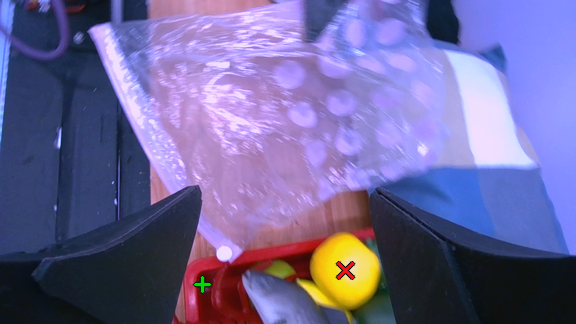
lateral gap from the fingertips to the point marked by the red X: 7 cm to the right
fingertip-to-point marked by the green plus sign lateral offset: 9 cm to the left
